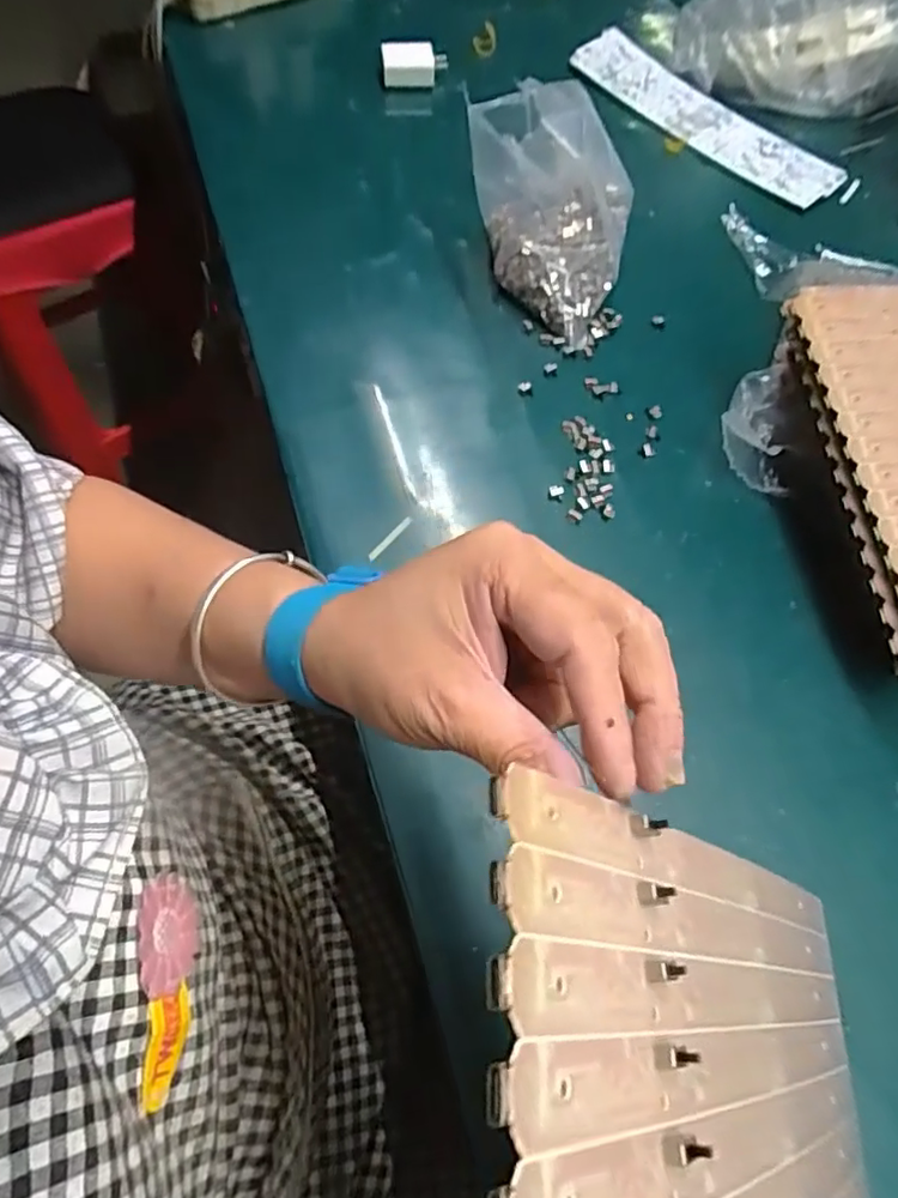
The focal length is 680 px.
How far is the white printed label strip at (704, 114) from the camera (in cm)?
65.3
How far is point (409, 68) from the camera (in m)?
0.641
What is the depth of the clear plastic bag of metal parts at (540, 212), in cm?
49.6
